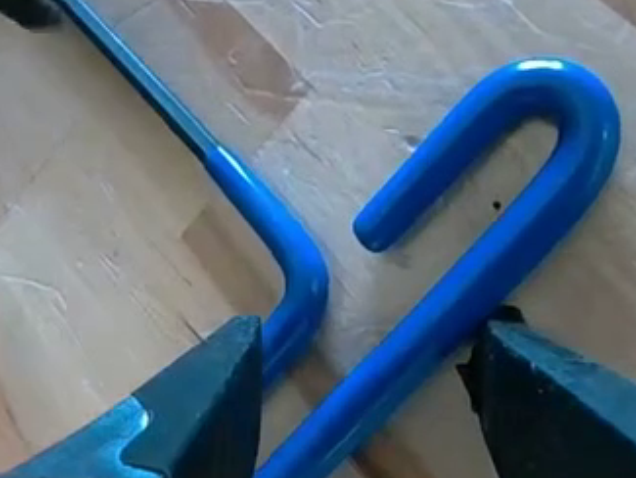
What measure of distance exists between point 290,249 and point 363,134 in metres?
0.024

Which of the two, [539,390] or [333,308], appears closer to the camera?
[539,390]

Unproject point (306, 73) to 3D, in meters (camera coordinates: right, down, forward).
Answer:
(-0.002, -0.030, 0.116)

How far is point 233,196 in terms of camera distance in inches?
4.64

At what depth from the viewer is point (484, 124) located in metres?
0.101

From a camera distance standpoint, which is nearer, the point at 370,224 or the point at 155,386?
the point at 155,386

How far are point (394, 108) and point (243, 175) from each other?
30 mm

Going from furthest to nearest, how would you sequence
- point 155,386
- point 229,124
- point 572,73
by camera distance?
point 229,124
point 572,73
point 155,386

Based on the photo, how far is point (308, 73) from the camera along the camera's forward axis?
0.116 meters

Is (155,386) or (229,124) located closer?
(155,386)

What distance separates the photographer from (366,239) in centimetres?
10.8

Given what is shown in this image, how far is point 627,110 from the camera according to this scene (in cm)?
9.5

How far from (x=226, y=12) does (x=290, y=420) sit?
78 mm

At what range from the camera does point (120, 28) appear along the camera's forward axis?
13.4cm

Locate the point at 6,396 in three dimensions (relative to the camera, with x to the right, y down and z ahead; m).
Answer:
(-0.068, 0.034, 0.138)

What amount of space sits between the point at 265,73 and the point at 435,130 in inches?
1.38

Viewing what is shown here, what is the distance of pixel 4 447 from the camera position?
0.138 m

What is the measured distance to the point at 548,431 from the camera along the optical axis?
79mm

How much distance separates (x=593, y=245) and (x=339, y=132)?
0.046 m

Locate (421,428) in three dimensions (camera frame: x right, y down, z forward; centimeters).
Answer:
(1.7, 3.1, 10.4)

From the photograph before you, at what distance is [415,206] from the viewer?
10.5 centimetres

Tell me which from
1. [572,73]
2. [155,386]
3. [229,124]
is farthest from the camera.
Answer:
[229,124]

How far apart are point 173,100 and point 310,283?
1.87 inches
